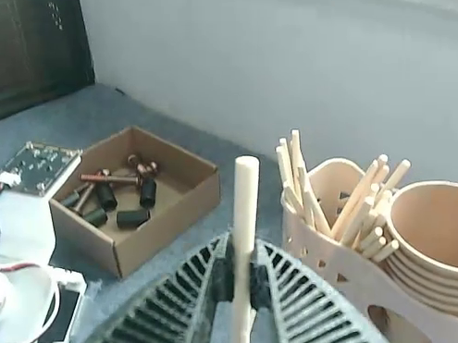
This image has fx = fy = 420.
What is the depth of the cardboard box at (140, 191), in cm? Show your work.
Physical size ≈ 16.9 cm
Edges: (94, 261), (173, 144)
Apparent size = √((173 - 94)² + (261 - 144)²) = 141 px
Depth = focal length · physical size / apparent size = 420 · 16.9 / 141 = 50.3 cm
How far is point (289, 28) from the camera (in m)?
0.489
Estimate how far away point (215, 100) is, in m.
0.620
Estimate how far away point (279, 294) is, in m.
0.100
